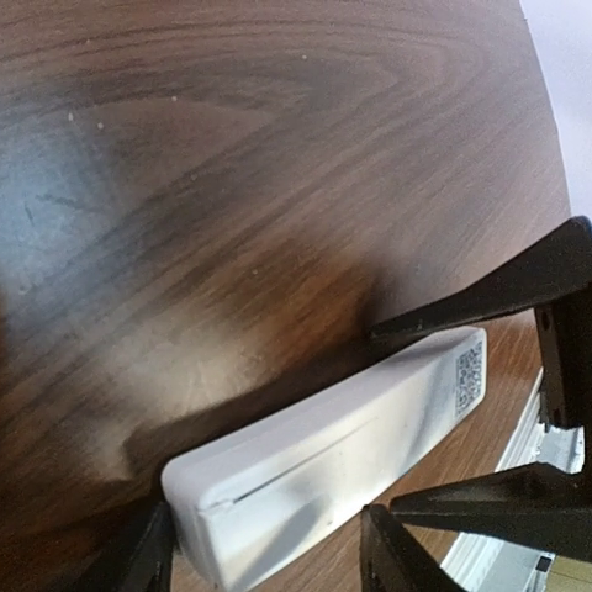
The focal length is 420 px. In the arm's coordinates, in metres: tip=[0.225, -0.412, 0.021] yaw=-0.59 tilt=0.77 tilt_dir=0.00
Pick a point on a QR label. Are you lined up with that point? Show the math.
QR label: at (470, 363)
Going straight down, the gripper lands at: (265, 523)
Offset right in the picture: about 0.102 m
Offset up in the picture: about 0.031 m
Picture right, in the arm's axes = (cos(yaw), sin(yaw)) = (cos(-0.59), sin(-0.59)) = (0.831, -0.556)
Picture up, in the arm's axes = (-sin(yaw), cos(yaw)) = (0.556, 0.831)
Move = offset right * picture right + offset up * picture up = 0.102 * (0.831, -0.556) + 0.031 * (0.556, 0.831) = (0.102, -0.031) m
New position = tip + move = (0.225, -0.412) + (0.102, -0.031) = (0.327, -0.443) m
Length of the move = sqrt(0.102^2 + (-0.031)^2) = 0.107 m
Lined up (within 0.02 m)? 0.107 >= 0.02, so no
